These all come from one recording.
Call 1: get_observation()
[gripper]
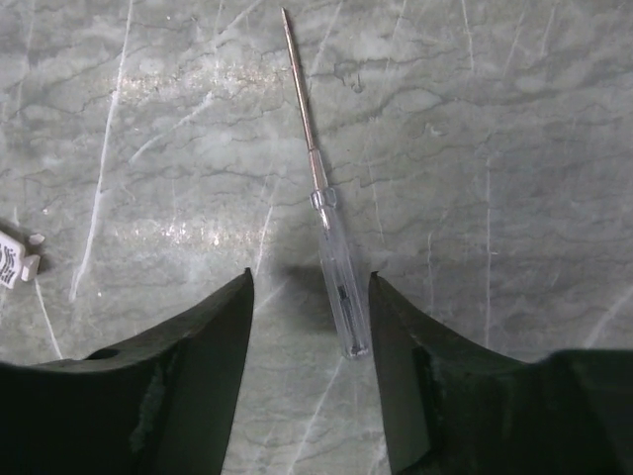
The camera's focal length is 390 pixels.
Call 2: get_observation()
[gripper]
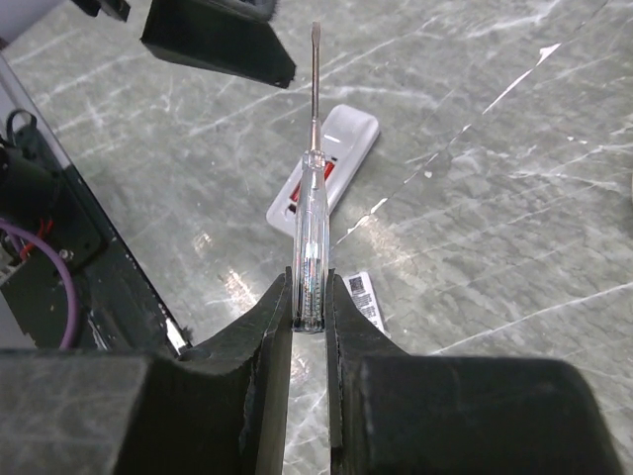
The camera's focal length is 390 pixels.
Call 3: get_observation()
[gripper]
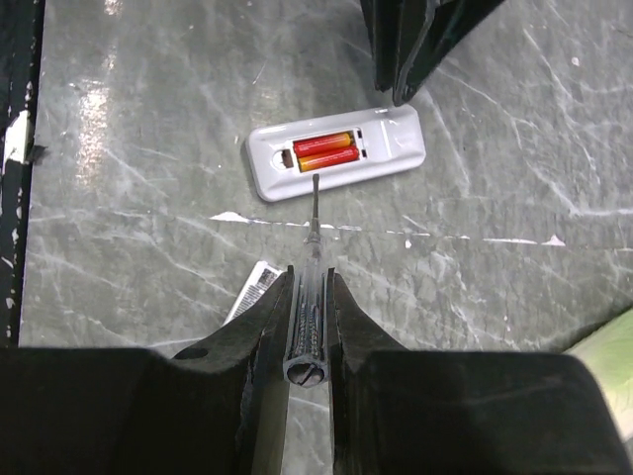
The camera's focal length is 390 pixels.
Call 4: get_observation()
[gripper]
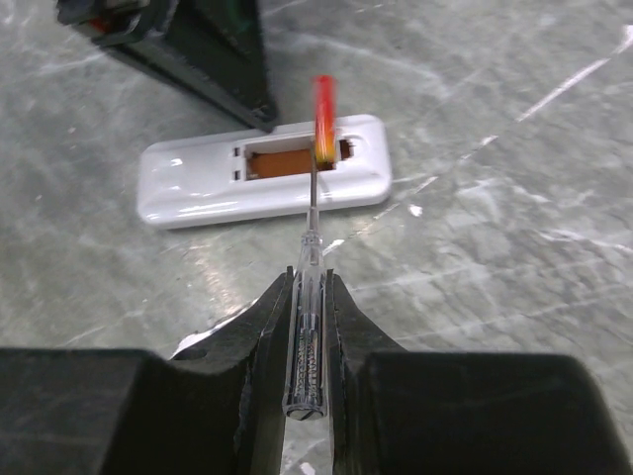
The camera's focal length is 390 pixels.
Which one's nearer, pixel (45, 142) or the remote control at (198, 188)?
remote control at (198, 188)
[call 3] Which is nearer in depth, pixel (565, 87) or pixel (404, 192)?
pixel (404, 192)
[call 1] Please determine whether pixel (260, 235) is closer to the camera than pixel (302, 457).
Yes.
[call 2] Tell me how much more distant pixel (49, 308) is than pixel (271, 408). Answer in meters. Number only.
0.289
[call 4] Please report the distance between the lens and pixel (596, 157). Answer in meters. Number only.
0.206
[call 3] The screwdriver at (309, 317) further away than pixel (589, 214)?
No.
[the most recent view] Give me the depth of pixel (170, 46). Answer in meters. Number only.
0.142
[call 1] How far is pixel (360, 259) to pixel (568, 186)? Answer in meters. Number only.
0.083
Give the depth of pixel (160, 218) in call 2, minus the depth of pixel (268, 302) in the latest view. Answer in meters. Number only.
0.271
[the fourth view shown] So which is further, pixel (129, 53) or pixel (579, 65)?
pixel (579, 65)
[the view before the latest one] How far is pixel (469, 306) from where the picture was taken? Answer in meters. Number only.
0.331
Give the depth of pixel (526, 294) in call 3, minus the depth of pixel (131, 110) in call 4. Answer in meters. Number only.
0.122
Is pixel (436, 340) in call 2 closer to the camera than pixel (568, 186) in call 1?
No.
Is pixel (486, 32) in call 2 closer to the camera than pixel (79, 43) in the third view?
No.
